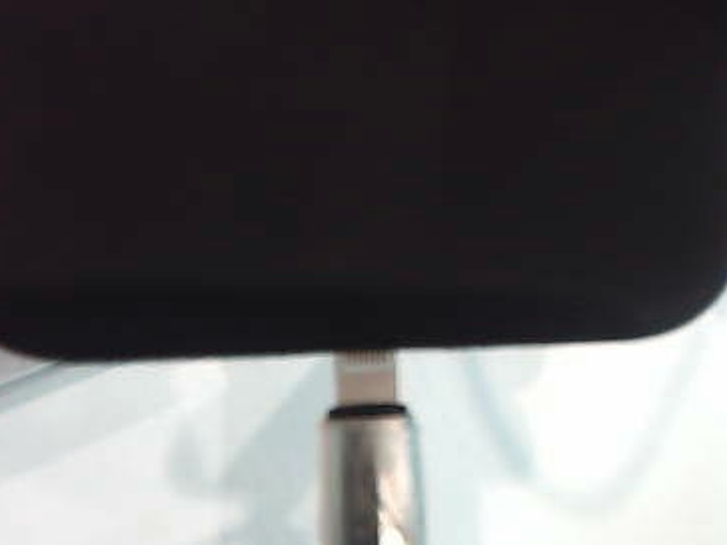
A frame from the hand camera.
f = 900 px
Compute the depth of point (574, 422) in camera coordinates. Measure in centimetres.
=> 26.9 centimeters.
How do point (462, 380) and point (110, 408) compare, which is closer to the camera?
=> Point (110, 408).
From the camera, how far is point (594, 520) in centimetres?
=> 26.5 centimeters.
